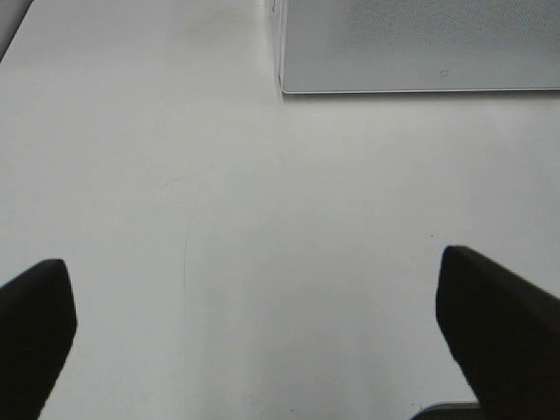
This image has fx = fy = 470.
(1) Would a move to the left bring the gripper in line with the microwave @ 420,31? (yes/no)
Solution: No
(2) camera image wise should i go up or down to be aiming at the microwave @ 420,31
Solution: Up in the wrist-cam view.
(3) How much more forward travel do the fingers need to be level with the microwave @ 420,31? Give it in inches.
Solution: 15.6 inches more.
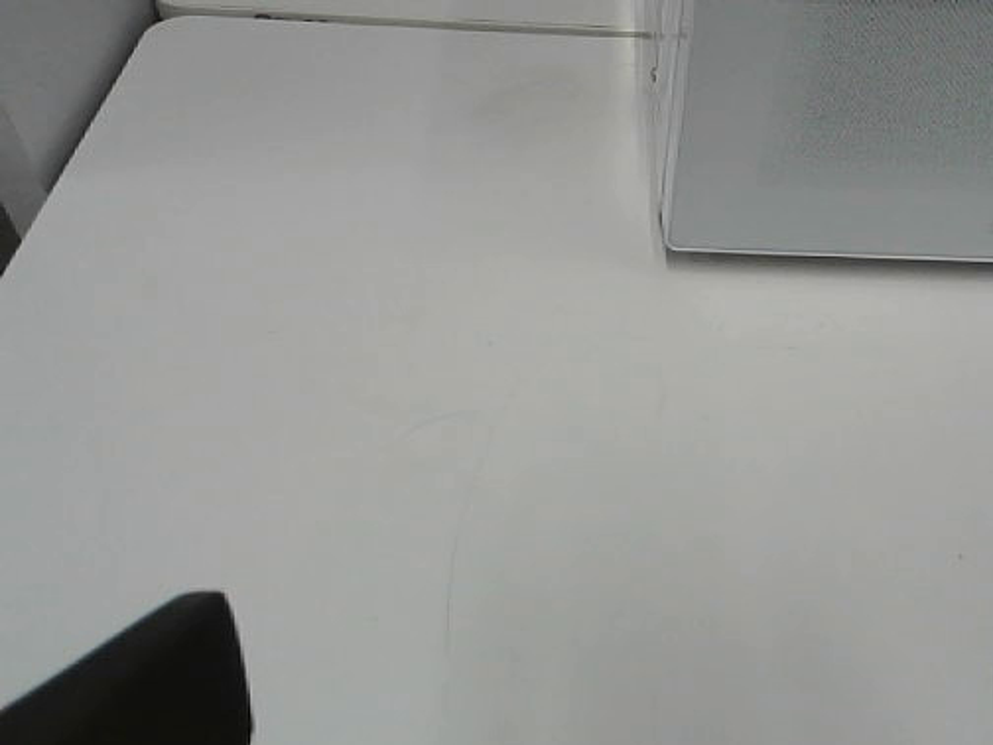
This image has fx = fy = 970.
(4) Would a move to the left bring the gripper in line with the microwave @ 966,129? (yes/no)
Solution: No
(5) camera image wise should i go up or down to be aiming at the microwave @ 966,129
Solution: Up in the wrist-cam view.
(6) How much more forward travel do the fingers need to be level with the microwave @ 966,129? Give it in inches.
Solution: 15.5 inches more.
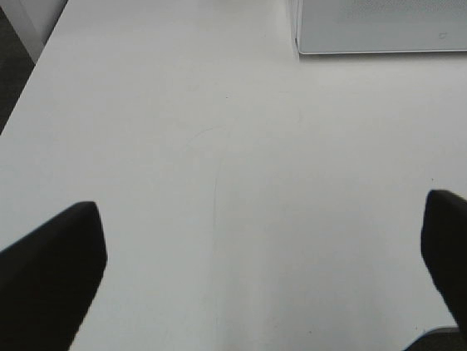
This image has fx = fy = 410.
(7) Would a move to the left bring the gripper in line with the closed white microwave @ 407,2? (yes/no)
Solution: No
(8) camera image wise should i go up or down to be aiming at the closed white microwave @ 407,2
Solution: Up in the wrist-cam view.
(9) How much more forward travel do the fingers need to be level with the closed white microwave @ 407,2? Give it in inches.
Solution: 15.6 inches more.
